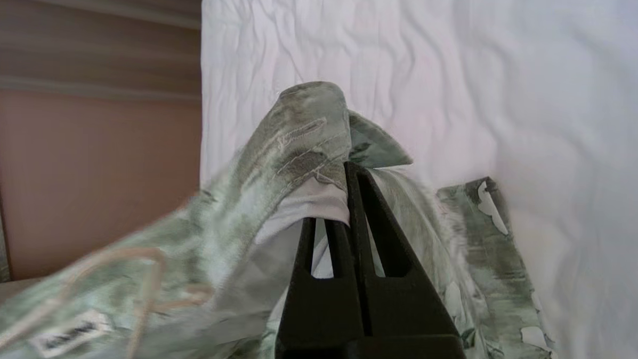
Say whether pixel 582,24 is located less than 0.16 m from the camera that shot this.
No.
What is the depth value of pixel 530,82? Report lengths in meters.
Pixel 530,82 has a depth from the camera of 0.278 m.
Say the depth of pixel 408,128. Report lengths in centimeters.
Pixel 408,128 has a depth from the camera of 37.9 cm.
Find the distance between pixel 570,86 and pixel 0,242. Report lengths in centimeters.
Pixel 0,242 lies at a distance from pixel 570,86 of about 186.7 cm.
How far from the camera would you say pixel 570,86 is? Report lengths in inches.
From where the picture was taken, pixel 570,86 is about 10.1 in away.
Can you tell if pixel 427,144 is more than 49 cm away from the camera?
No.
